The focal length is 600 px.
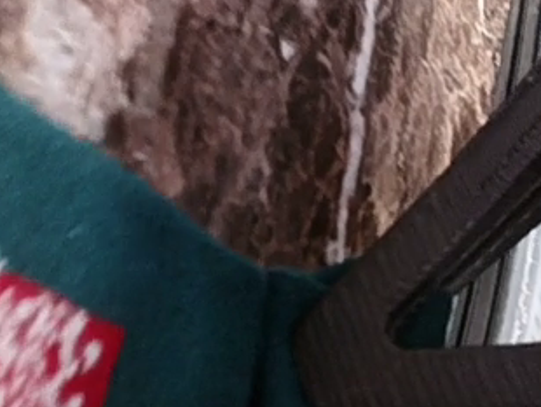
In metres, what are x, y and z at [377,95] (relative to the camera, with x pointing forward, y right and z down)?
(0.124, 0.022, -0.023)

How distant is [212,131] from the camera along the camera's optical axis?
8.3 cm

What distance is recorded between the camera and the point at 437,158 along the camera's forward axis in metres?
0.152

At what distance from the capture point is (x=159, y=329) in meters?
0.067

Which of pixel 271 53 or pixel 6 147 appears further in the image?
pixel 271 53

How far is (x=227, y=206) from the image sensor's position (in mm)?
86

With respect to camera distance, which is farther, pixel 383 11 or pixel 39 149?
pixel 383 11

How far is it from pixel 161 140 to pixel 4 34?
0.083 feet

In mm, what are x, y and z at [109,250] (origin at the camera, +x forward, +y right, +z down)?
(63, -17, 5)

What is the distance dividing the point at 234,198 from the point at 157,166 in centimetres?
1.6

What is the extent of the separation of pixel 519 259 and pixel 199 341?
18.5cm

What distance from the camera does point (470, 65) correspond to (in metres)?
0.173

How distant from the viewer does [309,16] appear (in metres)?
0.102

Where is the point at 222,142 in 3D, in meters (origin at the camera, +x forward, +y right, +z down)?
(0.085, -0.007, -0.009)

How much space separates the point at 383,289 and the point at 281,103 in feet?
0.114

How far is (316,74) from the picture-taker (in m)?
0.104

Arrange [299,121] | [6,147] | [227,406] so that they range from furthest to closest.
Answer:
[299,121] → [227,406] → [6,147]

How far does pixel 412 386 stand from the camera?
0.074m

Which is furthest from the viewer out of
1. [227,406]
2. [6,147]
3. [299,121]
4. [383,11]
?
[383,11]

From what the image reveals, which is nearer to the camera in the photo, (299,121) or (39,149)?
(39,149)

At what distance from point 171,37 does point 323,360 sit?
0.048 m

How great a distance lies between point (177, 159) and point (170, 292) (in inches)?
0.73

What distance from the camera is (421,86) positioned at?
0.467 ft
